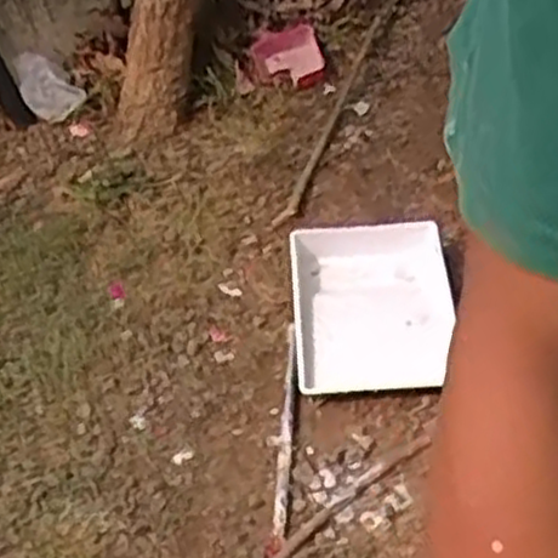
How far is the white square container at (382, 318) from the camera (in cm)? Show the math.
Edges: (372, 225), (372, 391)
Actual size ≈ 31.8 cm
Apparent size = 391 - 225 = 166 px
Focal length ≈ 930 px
Distance from the camera = focal length × actual size / apparent size = 930 × 31.8 / 166 = 178.2 cm
